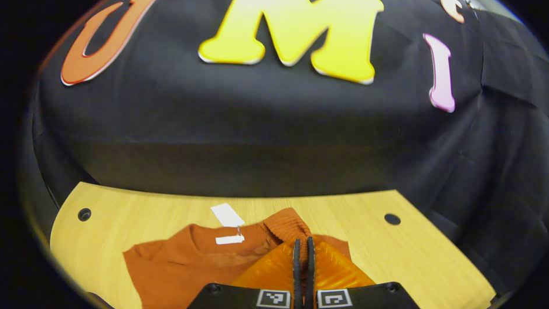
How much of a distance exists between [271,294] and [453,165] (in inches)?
34.38

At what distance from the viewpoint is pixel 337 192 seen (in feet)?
1.629

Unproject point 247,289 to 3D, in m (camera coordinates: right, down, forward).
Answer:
(-0.016, 0.069, 0.065)

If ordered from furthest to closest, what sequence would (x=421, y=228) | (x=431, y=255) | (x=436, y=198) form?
(x=436, y=198) → (x=421, y=228) → (x=431, y=255)

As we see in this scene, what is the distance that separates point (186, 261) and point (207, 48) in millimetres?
435

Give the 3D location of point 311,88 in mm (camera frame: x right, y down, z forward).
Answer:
(68, -144, 336)

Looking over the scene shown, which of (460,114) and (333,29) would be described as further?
(460,114)

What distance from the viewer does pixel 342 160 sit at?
43.2 centimetres

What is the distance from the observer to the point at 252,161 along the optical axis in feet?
1.340

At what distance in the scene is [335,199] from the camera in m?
0.486

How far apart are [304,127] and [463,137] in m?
0.688

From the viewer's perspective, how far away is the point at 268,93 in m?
0.329

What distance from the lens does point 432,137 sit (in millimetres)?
438

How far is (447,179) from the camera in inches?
21.81

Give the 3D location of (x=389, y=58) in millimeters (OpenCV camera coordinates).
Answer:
(244, -253, 309)

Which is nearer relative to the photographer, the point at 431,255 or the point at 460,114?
the point at 431,255

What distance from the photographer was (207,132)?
351 mm

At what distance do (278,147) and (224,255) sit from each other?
0.887 feet

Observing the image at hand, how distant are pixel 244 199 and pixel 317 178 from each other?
0.658 feet

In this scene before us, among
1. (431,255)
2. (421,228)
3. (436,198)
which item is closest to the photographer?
(431,255)

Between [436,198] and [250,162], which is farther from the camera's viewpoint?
[436,198]

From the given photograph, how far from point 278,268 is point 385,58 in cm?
45.3

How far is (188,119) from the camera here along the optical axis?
331 mm
